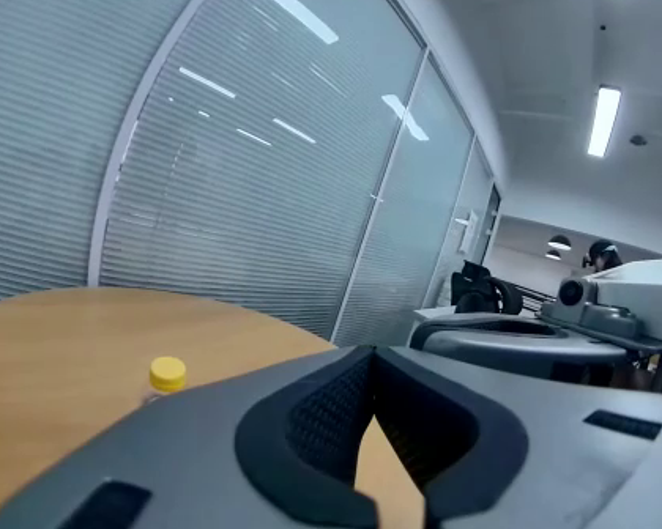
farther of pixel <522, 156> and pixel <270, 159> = pixel <522, 156>
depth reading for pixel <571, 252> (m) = 3.18
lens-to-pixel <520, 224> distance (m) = 3.39
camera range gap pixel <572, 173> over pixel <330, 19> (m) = 1.67
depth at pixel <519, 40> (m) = 1.32
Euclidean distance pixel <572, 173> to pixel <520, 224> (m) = 1.27
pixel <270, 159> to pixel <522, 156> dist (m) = 4.23
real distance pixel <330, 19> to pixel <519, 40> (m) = 2.39
